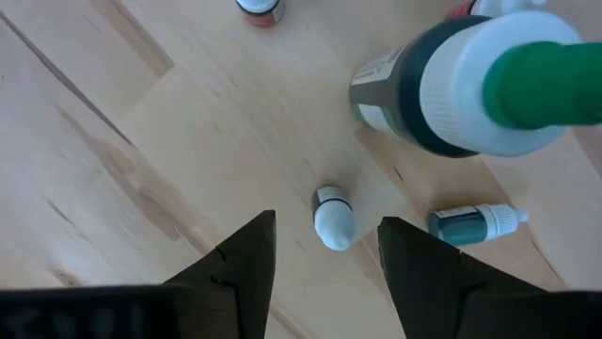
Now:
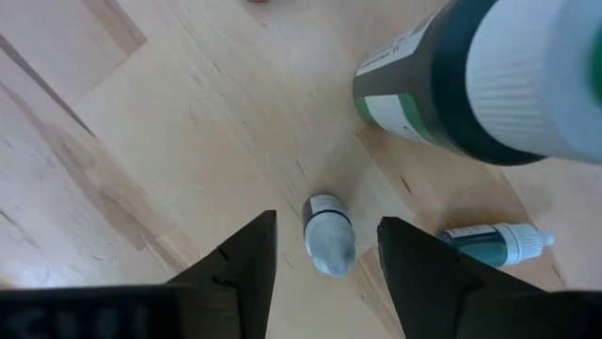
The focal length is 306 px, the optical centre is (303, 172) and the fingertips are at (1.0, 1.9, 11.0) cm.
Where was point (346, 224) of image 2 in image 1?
[348, 210]
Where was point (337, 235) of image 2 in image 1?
[340, 220]
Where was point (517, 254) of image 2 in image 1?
[496, 230]
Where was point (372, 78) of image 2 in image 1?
[362, 90]
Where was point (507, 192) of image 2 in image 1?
[488, 178]
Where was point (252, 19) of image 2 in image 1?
[259, 40]
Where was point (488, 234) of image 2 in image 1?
[470, 214]
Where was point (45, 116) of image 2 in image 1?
[94, 132]
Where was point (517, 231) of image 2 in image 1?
[496, 210]
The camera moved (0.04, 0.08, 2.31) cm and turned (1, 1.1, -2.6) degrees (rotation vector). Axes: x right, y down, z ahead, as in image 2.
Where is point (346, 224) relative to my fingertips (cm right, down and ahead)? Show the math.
In image 1: (348, 210)
Lens distortion: small
Without the rotation = (348, 210) rotated by (-1, -1.1, 2.6) degrees = (340, 217)
Shift in y = 217 - 224 = -7 px, too small to triangulate
Depth: about 10.8 cm
Right of the camera = (x - centre x) * depth / focal length = (346 - 303) * 10.8 / 306 = 1.5 cm
Down from the camera = (y - centre y) * depth / focal length = (224 - 172) * 10.8 / 306 = 1.8 cm
From the fingertips = (right, down, depth) - fingertips = (1.5, 1.8, 10.8) - (1.0, 1.9, 11.0) = (0.5, -0.1, -0.2) cm
Between the fingers? yes
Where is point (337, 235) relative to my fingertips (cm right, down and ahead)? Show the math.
In image 1: (340, 220)
Lens distortion: small
Without the rotation = (340, 220) rotated by (-1, -1.1, 2.6) degrees = (332, 227)
Shift in y = 227 - 235 = -8 px, too small to triangulate
Depth: about 10.3 cm
Right of the camera = (x - centre x) * depth / focal length = (337 - 303) * 10.3 / 306 = 1.1 cm
Down from the camera = (y - centre y) * depth / focal length = (235 - 172) * 10.3 / 306 = 2.1 cm
From the fingertips = (right, down, depth) - fingertips = (1.1, 2.1, 10.3) - (1.0, 1.9, 11.0) = (0.1, 0.2, -0.7) cm
Between the fingers? yes
